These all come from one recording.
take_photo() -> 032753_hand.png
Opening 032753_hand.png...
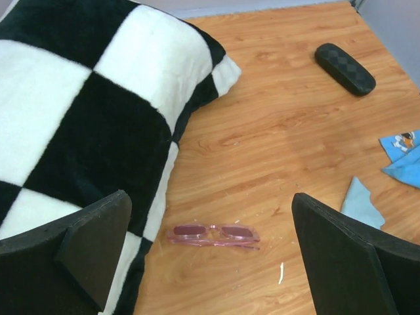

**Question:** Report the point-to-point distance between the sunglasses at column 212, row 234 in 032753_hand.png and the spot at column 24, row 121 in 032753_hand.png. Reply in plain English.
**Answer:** I get 30.6 cm.

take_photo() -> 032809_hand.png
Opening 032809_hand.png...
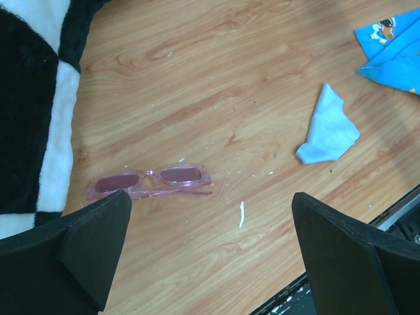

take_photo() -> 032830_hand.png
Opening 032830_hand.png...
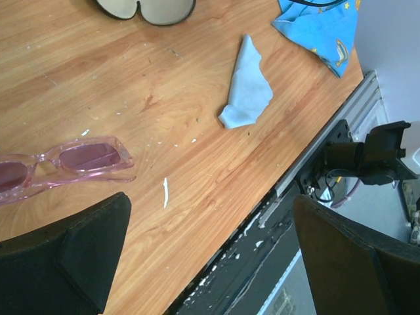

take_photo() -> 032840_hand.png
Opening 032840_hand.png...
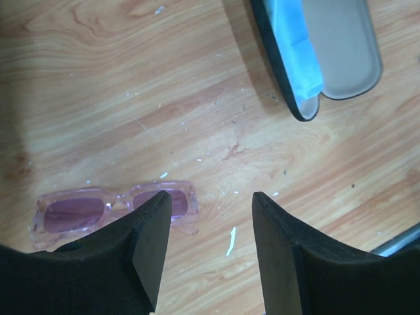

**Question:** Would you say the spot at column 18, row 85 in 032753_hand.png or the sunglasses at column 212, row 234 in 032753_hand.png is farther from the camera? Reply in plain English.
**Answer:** The farther one is the sunglasses at column 212, row 234 in 032753_hand.png.

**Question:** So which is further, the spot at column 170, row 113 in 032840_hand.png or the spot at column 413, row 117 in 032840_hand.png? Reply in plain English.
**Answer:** The spot at column 413, row 117 in 032840_hand.png is the more distant one.

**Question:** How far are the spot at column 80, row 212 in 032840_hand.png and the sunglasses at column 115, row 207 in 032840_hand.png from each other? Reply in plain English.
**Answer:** It comes to 2.9 cm.

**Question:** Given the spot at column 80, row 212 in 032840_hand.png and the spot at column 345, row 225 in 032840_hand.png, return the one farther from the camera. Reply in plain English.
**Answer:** The spot at column 345, row 225 in 032840_hand.png sits farther back.

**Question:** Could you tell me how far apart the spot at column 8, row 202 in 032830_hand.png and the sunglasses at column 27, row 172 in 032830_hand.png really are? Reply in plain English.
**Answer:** Around 3.4 cm, point to point.

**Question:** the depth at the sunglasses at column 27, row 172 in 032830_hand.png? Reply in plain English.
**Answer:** Approximately 21.9 cm.

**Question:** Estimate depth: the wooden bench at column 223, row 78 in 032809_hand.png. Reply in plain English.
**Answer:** It's roughly 41.0 cm from the lens.

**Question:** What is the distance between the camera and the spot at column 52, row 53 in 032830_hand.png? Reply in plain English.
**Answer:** 25.0 cm or so.

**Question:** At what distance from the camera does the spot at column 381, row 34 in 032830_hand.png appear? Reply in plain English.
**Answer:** The camera is 63.1 cm from the spot at column 381, row 34 in 032830_hand.png.

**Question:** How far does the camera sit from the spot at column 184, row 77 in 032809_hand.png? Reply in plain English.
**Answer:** The depth is 39.7 cm.

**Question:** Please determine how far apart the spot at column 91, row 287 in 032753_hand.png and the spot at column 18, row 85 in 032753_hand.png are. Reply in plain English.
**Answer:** Approximately 28.5 cm.

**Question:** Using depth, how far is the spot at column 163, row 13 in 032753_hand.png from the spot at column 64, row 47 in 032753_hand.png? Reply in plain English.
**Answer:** Close to 14.7 cm.

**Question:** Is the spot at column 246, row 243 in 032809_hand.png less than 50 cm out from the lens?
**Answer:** Yes.

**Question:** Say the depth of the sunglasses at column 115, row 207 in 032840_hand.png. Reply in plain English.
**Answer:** 25.8 cm or so.

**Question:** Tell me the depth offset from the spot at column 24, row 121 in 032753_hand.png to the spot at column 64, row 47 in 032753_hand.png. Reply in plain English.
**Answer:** Approximately 4.6 cm.

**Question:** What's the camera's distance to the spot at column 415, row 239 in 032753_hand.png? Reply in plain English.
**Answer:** That's 51.3 cm.

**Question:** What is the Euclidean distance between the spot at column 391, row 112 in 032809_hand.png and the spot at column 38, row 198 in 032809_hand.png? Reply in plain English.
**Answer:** The distance is about 51.6 cm.

